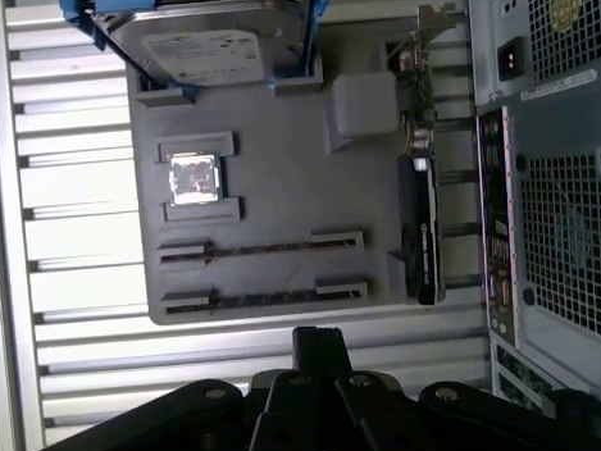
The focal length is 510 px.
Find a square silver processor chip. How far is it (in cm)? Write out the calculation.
Location: (195, 178)
Endpoints: (169, 179), (221, 179)
Size in the image = 221 - 169 = 52 px
Physical size ≈ 3.6 cm
Distance from the camera = focal length · physical size / size in the image = 510 · 3.6 / 52 = 35.3 cm
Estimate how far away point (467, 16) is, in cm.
37.4
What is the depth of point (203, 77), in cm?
33.4
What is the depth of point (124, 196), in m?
0.376
